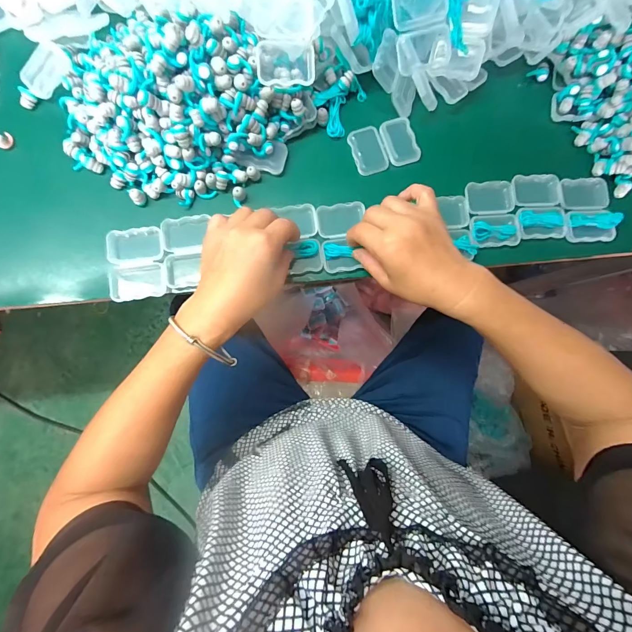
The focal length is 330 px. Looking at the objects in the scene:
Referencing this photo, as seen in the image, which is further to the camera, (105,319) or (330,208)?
(105,319)

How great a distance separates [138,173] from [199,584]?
365mm

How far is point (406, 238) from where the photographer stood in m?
0.291

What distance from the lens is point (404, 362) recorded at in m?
0.555

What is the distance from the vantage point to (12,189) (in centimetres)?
36.1

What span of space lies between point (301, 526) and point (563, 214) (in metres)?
0.430

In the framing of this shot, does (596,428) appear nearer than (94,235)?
Yes

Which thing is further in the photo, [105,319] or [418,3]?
[105,319]

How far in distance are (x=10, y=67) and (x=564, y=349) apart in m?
0.647

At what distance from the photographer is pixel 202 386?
0.513 meters

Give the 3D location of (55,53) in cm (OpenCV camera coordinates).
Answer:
(-28.5, -28.8, 35.2)

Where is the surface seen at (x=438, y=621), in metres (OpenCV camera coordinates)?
(0.067, 0.166, 0.189)

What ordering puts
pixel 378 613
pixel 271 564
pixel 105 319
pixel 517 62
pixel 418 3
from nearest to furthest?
pixel 378 613 < pixel 271 564 < pixel 418 3 < pixel 517 62 < pixel 105 319

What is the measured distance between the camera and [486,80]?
403 millimetres

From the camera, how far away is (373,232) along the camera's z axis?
0.992ft

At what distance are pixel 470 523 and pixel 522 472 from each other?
0.868 meters

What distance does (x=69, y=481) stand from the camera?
10.51 inches

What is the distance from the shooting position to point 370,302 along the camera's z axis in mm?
1026

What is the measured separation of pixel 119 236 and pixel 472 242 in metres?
0.389

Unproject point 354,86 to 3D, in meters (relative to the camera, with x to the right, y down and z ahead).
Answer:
(0.046, -0.276, 0.391)

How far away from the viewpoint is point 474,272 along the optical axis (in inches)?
11.58

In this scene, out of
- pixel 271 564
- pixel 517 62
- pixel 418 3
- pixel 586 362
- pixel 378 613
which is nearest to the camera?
pixel 378 613

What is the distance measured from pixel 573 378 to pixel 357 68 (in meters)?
0.376
